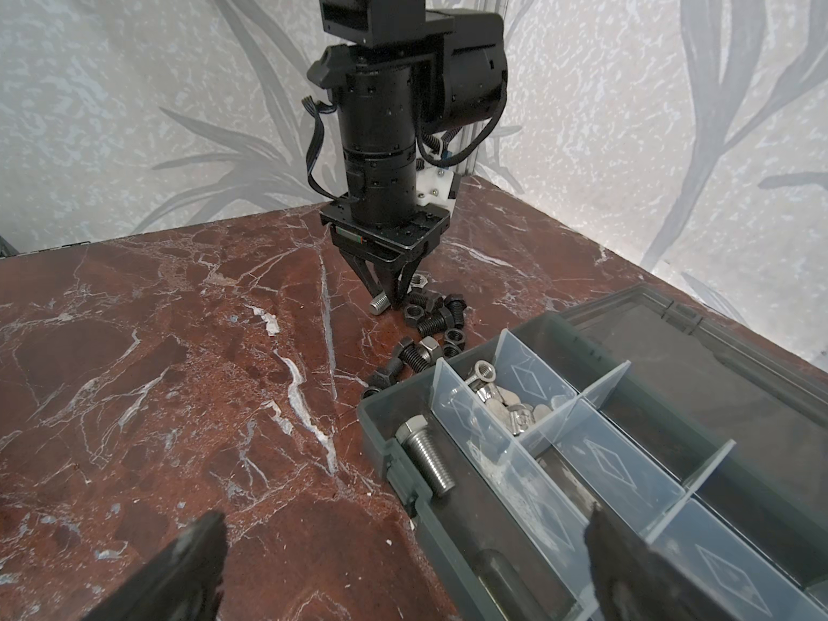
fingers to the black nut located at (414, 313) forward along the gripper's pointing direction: 11in
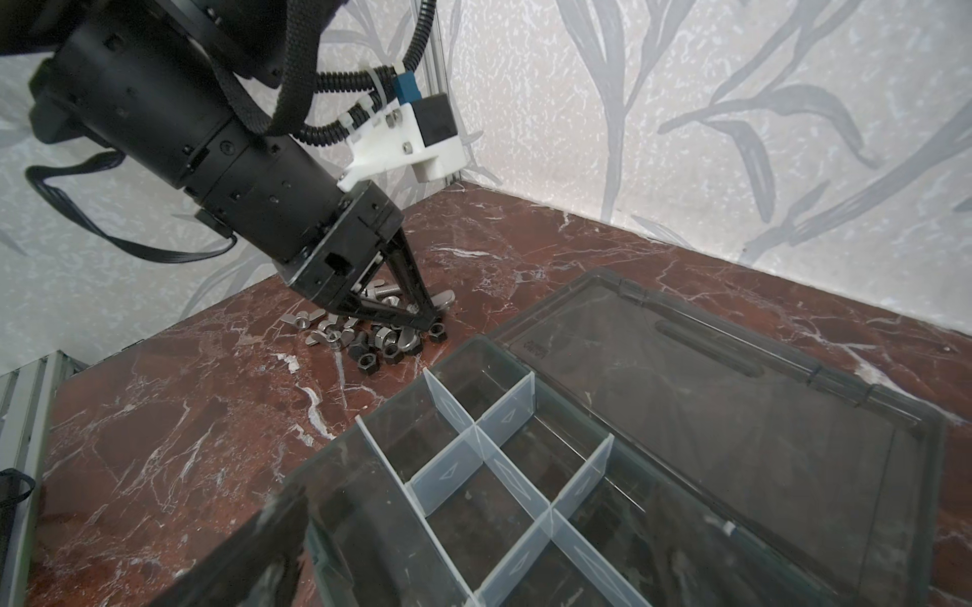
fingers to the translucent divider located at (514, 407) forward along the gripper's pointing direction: 6in
